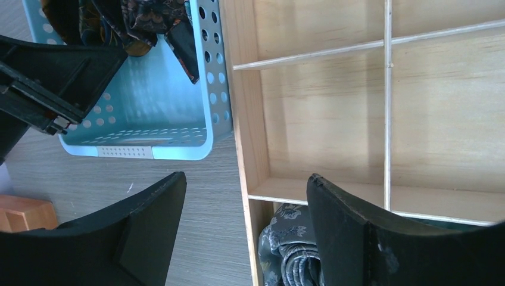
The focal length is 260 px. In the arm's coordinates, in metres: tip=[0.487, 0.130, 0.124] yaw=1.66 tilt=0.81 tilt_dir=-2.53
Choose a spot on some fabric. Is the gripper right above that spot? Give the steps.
Fabric: at (288, 253)
Spot straight below the gripper: (297, 146)
Gap right in the picture ≈ 0.014 m (as if seen from straight overhead; perspective puts the point's pixel left of the landing spot)
Gap up in the picture ≈ -0.072 m
Picture right, in the arm's axes = (cos(yaw), sin(yaw)) = (cos(1.66), sin(1.66)) = (-0.089, 0.996)
Picture up, in the arm's axes = (-sin(yaw), cos(yaw)) = (-0.996, -0.089)
Move = gap right × picture right + gap up × picture up = 0.014 × (-0.089, 0.996) + (-0.072) × (-0.996, -0.089) = (0.070, 0.020) m
Target = tip + move = (0.487, 0.130) + (0.070, 0.020) = (0.557, 0.150) m
Distance to move = √(0.070² + 0.020²) = 0.073 m
Lined up (within 0.02 m)? 0.073 ≥ 0.02, so no
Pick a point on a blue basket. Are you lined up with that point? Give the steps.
Blue basket: at (158, 117)
Spot straight below the gripper: (297, 146)
Gap right in the picture ≈ -0.175 m
Gap up in the picture ≈ 0.020 m
Picture right, in the arm's axes = (cos(yaw), sin(yaw)) = (cos(1.66), sin(1.66)) = (-0.089, 0.996)
Picture up, in the arm's axes = (-sin(yaw), cos(yaw)) = (-0.996, -0.089)
Move = gap right × picture right + gap up × picture up = -0.175 × (-0.089, 0.996) + 0.020 × (-0.996, -0.089) = (-0.004, -0.176) m
Target = tip + move = (0.487, 0.130) + (-0.004, -0.176) = (0.483, -0.046) m
Distance to move = √((-0.004)² + (-0.176)²) = 0.176 m
Lined up (within 0.02 m)? 0.176 ≥ 0.02, so no
